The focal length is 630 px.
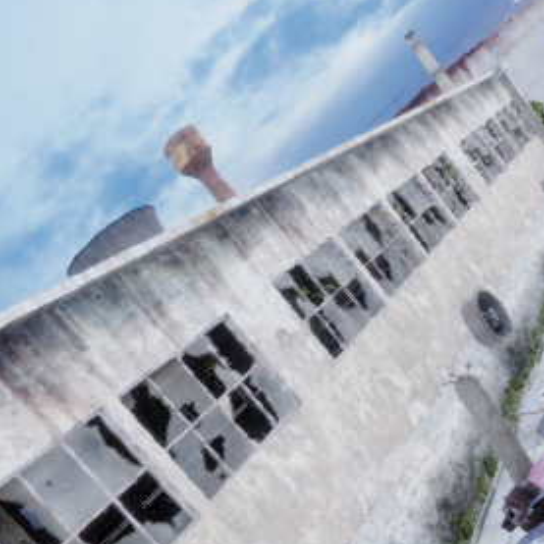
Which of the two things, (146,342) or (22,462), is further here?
(146,342)

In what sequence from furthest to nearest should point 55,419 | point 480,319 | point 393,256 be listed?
1. point 393,256
2. point 480,319
3. point 55,419

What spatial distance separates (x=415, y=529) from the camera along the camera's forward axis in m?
13.9

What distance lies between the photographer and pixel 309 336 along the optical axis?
15503mm

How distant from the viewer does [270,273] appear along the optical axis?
15944 millimetres

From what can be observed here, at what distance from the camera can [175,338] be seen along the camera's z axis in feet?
42.0

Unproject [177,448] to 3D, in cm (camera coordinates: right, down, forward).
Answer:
(-512, 968, 3319)

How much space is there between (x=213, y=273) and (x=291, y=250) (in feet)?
10.4

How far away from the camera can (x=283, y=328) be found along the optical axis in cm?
1506

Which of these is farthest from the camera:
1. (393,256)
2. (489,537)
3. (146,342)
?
(393,256)

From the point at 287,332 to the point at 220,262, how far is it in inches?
89.0

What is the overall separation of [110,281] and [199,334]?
211 centimetres

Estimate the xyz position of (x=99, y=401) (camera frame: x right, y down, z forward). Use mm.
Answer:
(-2991, 2304, 10860)

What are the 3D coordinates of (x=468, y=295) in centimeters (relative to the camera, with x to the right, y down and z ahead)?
(709, 96, 2255)

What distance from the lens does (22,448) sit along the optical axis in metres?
9.56

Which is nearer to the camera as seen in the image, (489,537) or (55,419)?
(55,419)

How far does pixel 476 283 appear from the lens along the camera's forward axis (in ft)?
77.2

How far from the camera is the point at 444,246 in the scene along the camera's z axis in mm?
23484

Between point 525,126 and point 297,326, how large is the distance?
31.5 metres

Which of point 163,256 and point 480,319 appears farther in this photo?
point 480,319

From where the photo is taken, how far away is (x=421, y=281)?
2081cm

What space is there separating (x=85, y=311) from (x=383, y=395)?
26.3 feet

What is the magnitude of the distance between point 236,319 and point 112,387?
3.80 m
